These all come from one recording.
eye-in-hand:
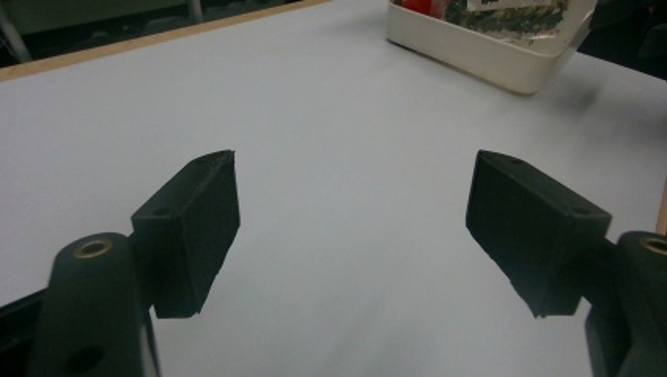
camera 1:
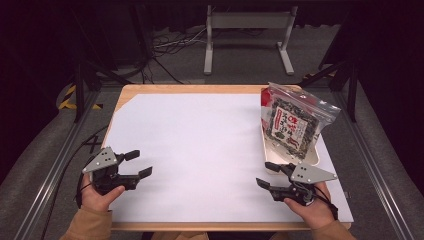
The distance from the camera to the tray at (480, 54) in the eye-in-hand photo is 39 cm.
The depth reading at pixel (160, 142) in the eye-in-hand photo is 28 cm.
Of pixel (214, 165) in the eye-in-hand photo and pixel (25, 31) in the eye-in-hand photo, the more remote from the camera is pixel (25, 31) in the eye-in-hand photo.
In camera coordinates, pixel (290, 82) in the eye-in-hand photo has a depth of 37 cm.
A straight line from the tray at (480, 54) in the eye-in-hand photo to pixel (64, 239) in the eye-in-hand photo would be 43 cm long.
